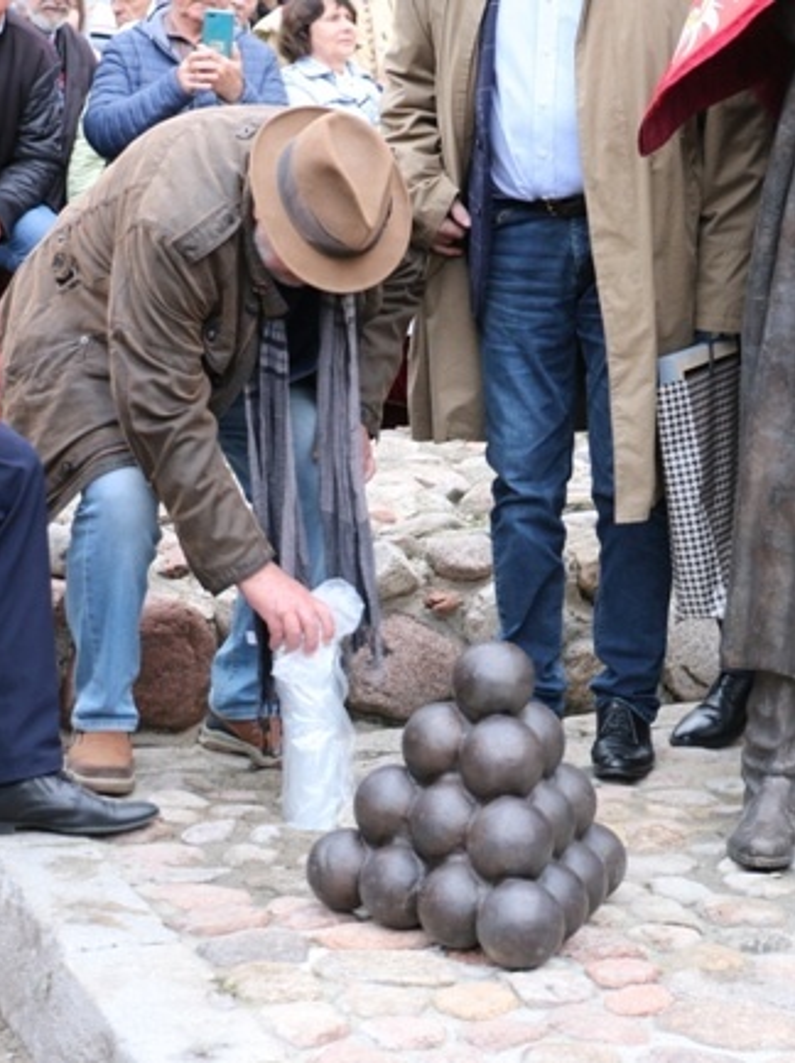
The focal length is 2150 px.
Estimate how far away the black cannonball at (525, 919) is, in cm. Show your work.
Edges: (520, 878), (520, 970)
Actual size ≈ 14.7 cm
Size in pixels = 970 − 878 = 92 px
Distance from the camera = focal length × actual size ÷ size in pixels = 2150 × 14.7 ÷ 92 = 343.5 cm
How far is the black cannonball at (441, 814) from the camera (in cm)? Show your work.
Edges: (441, 778), (441, 859)
Actual size ≈ 13.6 cm
Size in pixels = 859 − 778 = 81 px
Distance from the camera = focal length × actual size ÷ size in pixels = 2150 × 13.6 ÷ 81 = 361.0 cm
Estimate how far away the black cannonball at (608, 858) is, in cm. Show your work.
Edges: (592, 823), (619, 885)
Actual size ≈ 12.0 cm
Size in pixels = √((619 − 592)² + (885 − 823)²) = 68 px
Distance from the camera = focal length × actual size ÷ size in pixels = 2150 × 12.0 ÷ 68 = 379.4 cm
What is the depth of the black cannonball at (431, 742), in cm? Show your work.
Edges: (434, 702), (434, 781)
Actual size ≈ 13.4 cm
Size in pixels = 781 − 702 = 79 px
Distance from the camera = focal length × actual size ÷ size in pixels = 2150 × 13.4 ÷ 79 = 364.7 cm
